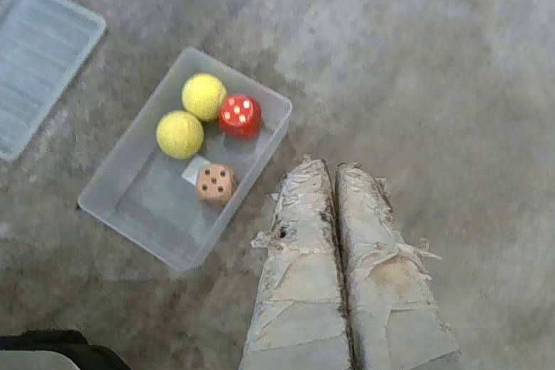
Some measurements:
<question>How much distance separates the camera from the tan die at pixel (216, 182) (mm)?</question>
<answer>617 mm</answer>
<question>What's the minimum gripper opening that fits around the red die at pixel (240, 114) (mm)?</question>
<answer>61 mm</answer>
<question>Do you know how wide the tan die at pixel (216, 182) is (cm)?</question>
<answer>5.3 cm</answer>
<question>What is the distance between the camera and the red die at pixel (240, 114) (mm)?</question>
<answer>636 mm</answer>
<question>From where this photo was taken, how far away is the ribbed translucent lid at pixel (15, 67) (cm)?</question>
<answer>73.6 cm</answer>
